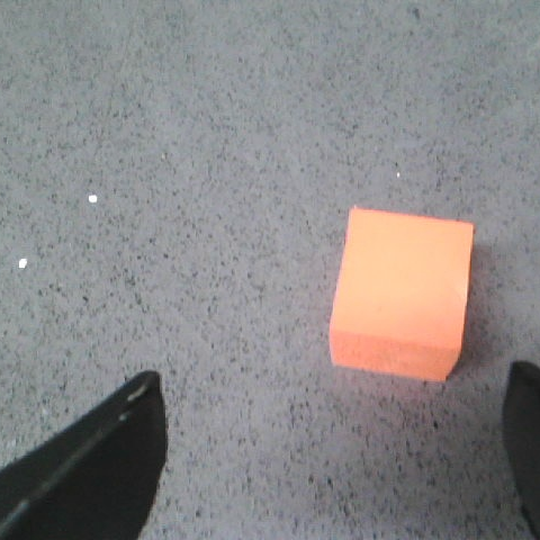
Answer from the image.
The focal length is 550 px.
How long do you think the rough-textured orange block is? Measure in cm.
8.1 centimetres

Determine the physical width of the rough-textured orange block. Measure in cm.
5.8 centimetres

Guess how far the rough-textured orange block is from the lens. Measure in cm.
24.8 centimetres

